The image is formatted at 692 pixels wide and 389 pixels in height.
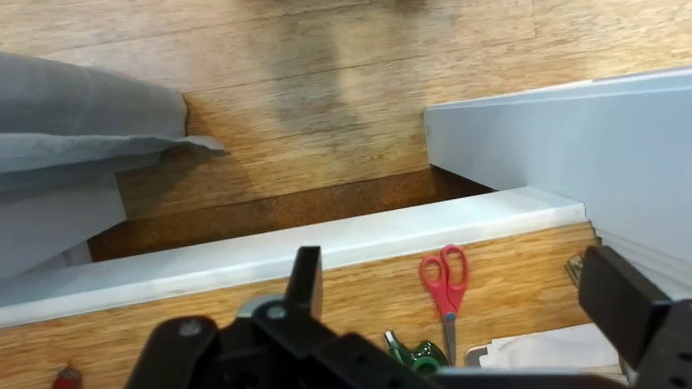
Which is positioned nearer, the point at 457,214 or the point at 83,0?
the point at 457,214

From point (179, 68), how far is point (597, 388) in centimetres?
126.6

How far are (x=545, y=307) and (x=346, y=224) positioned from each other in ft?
0.806

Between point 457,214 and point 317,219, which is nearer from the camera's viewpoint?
point 457,214

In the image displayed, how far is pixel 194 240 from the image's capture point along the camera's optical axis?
1278 mm

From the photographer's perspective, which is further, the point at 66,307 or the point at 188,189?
the point at 188,189

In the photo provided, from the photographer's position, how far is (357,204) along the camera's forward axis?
1.288m

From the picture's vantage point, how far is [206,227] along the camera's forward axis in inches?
50.15

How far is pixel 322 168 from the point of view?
1270 mm

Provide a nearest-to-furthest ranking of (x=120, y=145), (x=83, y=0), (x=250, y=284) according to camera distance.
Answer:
1. (x=250, y=284)
2. (x=120, y=145)
3. (x=83, y=0)

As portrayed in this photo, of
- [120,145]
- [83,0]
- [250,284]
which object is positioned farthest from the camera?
[83,0]

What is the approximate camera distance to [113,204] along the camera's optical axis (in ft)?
3.864

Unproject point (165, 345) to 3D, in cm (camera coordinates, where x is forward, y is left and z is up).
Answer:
(10.2, 3.8, -3.2)

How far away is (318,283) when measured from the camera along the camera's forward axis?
13.9cm

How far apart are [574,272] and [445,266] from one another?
135 mm

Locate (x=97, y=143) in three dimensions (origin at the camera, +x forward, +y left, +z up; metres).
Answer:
(0.603, 0.304, 0.062)

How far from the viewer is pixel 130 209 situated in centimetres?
125.4

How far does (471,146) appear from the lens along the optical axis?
0.890 m

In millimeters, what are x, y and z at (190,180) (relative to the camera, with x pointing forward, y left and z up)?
(1254, 398, 36)

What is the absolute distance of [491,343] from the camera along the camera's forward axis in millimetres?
503

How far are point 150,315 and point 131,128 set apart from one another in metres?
0.431

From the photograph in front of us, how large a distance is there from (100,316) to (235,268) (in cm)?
14.9

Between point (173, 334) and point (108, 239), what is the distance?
129.4 cm
